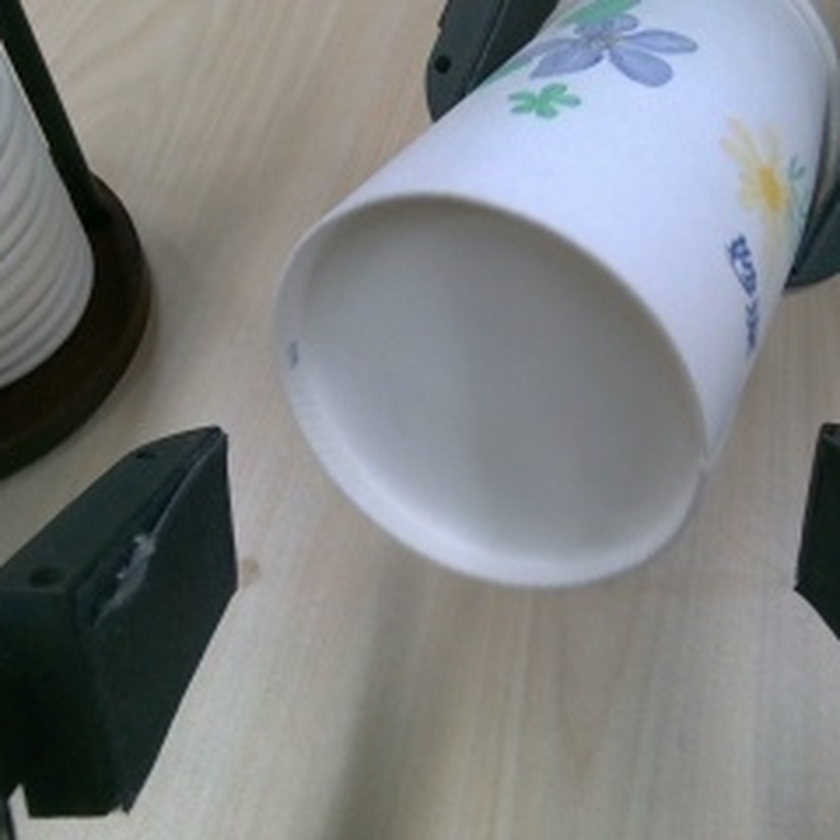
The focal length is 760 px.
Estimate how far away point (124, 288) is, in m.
0.189
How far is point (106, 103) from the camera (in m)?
0.236
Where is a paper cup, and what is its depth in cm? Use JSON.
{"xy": [530, 292], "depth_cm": 7.7}
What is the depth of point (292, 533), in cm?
17.5
